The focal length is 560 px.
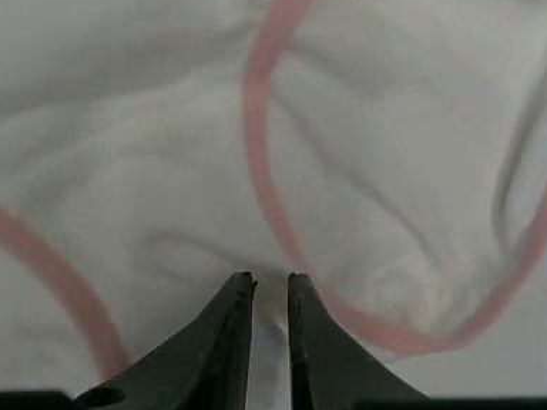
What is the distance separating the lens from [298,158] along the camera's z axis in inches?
6.50

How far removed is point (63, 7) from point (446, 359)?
6.33 inches

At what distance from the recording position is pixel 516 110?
0.178 metres

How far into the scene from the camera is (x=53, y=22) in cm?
14.2

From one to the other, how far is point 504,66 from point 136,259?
0.129 metres

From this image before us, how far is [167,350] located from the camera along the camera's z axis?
9.4cm

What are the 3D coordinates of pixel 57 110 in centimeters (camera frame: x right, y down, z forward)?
(-5.7, -2.5, 14.9)

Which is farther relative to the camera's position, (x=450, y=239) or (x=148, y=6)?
(x=450, y=239)

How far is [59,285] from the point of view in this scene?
6.18 inches

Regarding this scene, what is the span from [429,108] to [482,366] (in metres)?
0.094

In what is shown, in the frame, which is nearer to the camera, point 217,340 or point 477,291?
point 217,340

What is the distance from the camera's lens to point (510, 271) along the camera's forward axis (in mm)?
189

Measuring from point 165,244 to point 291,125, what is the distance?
0.050 metres

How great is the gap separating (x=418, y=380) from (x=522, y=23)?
0.124m

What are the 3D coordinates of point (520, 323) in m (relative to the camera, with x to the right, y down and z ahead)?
(0.088, 0.043, 0.195)

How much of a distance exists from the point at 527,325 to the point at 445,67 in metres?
0.098

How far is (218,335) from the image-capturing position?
100mm

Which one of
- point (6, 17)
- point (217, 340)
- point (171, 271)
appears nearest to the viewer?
point (217, 340)

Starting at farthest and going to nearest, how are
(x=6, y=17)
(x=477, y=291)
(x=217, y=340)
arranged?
1. (x=477, y=291)
2. (x=6, y=17)
3. (x=217, y=340)

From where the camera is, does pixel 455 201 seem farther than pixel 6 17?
Yes

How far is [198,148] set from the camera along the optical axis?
0.159 metres

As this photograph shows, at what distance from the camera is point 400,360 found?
0.186m

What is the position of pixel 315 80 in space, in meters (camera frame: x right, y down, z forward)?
(0.012, -0.037, 0.162)
